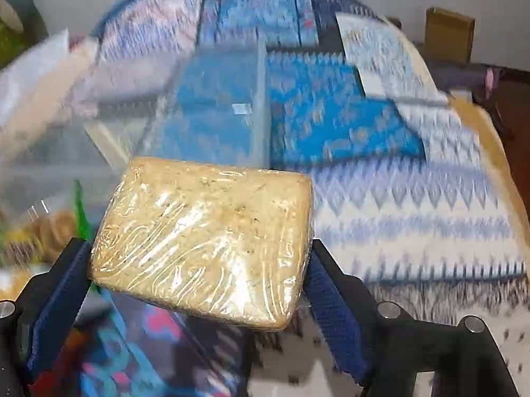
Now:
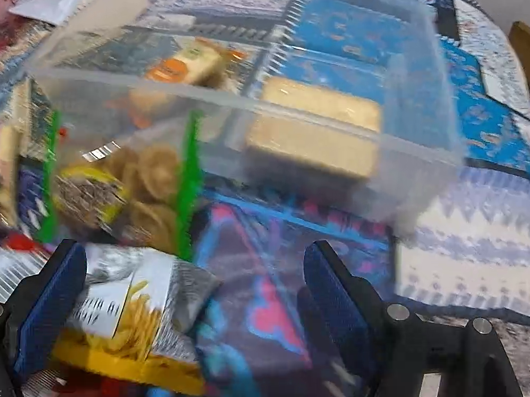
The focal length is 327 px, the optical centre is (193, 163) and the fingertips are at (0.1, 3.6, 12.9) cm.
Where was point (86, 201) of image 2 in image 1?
[20, 259]
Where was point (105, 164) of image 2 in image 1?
[29, 230]
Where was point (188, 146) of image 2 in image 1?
[78, 206]
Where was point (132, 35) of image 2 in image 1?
[53, 130]
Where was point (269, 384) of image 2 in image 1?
[166, 369]
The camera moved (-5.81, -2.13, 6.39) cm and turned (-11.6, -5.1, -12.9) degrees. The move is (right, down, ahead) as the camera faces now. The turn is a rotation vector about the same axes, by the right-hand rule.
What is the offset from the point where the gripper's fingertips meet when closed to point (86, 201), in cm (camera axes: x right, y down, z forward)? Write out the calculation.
In image 1: (20, 259)
Lens distortion: too large to triangulate
Depth by eye ≈ 14.6 cm
Right of the camera ≈ -5.0 cm
Down from the camera ≈ 1.8 cm
Offset = (right, down, depth) - fingertips = (-5.0, 1.8, 14.6) - (0.1, 3.6, 12.9) = (-5.1, -1.8, 1.7) cm
Would closing now pinch that exact spot? no
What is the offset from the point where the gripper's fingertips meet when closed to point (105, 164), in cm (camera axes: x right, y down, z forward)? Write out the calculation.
In image 1: (29, 230)
Lens distortion: too large to triangulate
Depth by eye ≈ 15.0 cm
Right of the camera = (x - centre x) * depth / focal length = (105 - 193) * 15.0 / 327 = -4.0 cm
Down from the camera = (y - centre y) * depth / focal length = (164 - 163) * 15.0 / 327 = 0.0 cm
Offset = (right, down, depth) - fingertips = (-4.0, 0.0, 15.0) - (0.1, 3.6, 12.9) = (-4.1, -3.6, 2.1) cm
Would closing now pinch that exact spot? no
